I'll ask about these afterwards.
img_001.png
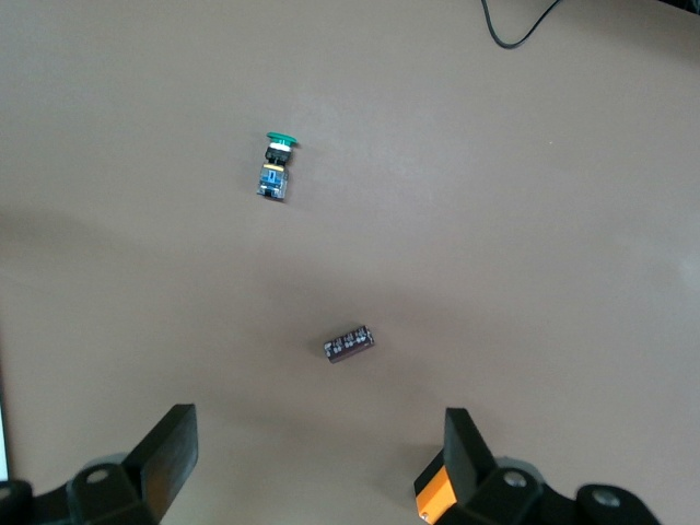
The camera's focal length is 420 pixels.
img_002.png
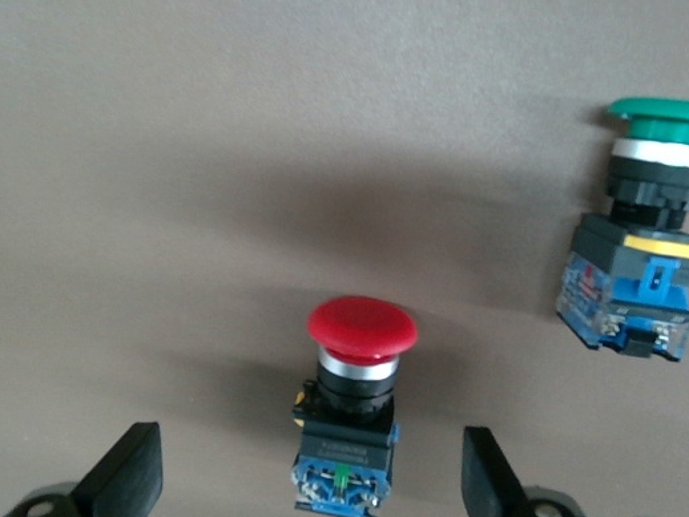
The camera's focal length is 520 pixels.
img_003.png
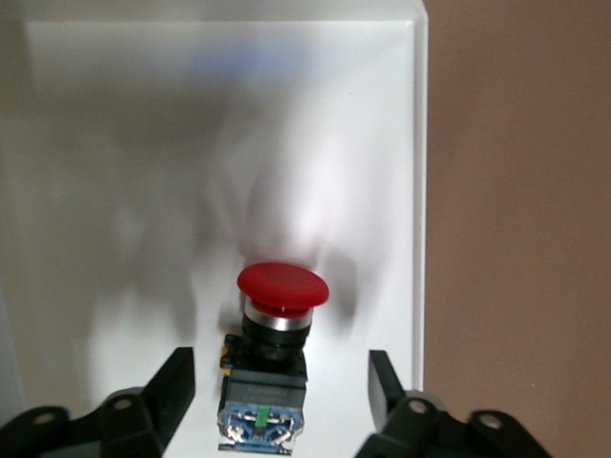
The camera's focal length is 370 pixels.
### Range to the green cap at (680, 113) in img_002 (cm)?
14.3 cm

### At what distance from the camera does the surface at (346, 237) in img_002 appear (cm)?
19.7 cm

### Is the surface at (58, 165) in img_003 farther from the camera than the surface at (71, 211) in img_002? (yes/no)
No

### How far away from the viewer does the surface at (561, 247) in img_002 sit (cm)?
18.7 cm

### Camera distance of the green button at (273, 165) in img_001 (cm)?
51.4 cm

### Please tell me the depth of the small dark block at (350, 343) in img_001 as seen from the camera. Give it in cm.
55.6 cm

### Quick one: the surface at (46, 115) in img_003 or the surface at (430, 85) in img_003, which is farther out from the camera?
The surface at (430, 85) in img_003

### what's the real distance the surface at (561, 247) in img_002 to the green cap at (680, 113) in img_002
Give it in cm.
6.0 cm

